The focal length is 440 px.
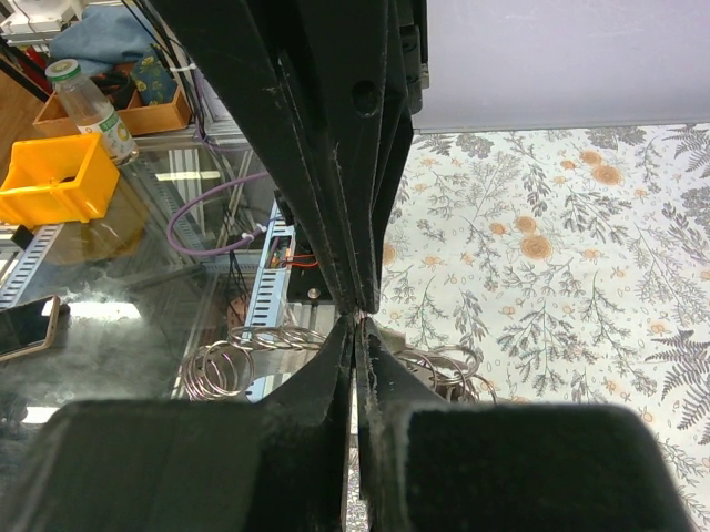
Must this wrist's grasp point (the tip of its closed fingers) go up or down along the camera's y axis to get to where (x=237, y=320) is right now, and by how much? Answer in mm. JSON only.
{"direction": "down", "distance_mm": 44}

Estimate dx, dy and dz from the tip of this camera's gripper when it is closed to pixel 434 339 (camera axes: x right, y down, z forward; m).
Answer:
(0.087, 0.060, 0.350)

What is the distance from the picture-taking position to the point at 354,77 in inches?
4.34

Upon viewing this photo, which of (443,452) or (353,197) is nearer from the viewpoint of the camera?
(443,452)

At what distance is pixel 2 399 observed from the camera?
0.51m

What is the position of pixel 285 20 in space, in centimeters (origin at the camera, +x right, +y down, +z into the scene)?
(-1.7, -6.0, 10.2)

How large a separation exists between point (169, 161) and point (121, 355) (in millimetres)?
367

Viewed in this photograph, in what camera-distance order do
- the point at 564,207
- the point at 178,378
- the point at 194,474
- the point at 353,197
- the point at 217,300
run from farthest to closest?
the point at 564,207
the point at 217,300
the point at 178,378
the point at 353,197
the point at 194,474

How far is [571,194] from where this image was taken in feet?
2.01

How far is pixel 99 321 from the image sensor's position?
1.838 feet

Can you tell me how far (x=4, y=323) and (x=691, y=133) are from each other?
1.02 m

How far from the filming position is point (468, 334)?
50.0cm

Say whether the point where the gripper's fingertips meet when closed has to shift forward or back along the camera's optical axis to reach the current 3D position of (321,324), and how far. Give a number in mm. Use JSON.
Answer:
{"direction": "forward", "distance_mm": 378}

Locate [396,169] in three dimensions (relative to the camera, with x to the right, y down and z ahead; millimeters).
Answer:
(15, -41, 174)

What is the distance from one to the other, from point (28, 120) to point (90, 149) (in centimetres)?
175.7

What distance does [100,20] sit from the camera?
2.796 feet

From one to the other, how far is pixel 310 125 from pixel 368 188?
2.6 cm

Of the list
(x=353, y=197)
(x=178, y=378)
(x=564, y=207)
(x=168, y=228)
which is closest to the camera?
(x=353, y=197)

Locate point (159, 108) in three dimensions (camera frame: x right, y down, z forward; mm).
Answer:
(-348, -284, 751)

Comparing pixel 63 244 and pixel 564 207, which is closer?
pixel 564 207

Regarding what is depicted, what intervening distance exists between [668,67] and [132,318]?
87.6cm

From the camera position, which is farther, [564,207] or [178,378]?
[564,207]

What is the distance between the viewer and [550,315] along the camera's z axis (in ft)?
1.65

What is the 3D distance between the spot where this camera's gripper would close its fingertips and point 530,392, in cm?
37.0

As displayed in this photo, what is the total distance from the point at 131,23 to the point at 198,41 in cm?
95.3

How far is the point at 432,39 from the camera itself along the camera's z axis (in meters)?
0.66

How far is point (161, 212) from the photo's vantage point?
2.202 feet
